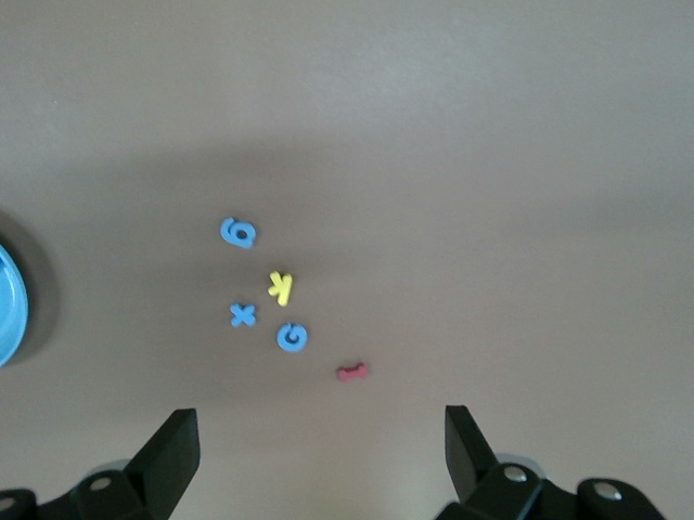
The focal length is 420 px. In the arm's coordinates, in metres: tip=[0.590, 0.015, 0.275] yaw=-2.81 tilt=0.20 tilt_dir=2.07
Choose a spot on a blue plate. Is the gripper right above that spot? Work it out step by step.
Blue plate: at (13, 289)
Where the gripper would land: (326, 234)
Gap right in the image ≈ -0.317 m
Gap up in the image ≈ -0.046 m
Image right, in the arm's axes = (cos(yaw), sin(yaw)) = (cos(-2.81), sin(-2.81)) = (-0.946, -0.326)
Image up, in the arm's axes = (-sin(yaw), cos(yaw)) = (0.326, -0.946)
Move = gap right * image right + gap up * image up = -0.317 * (-0.946, -0.326) + (-0.046) * (0.326, -0.946) = (0.285, 0.147) m
Target = tip + move = (0.590, 0.015) + (0.285, 0.147) = (0.875, 0.162) m
Length of the move = sqrt(0.285^2 + 0.147^2) = 0.321 m
Lined up (within 0.02 m)? 0.321 >= 0.02, so no
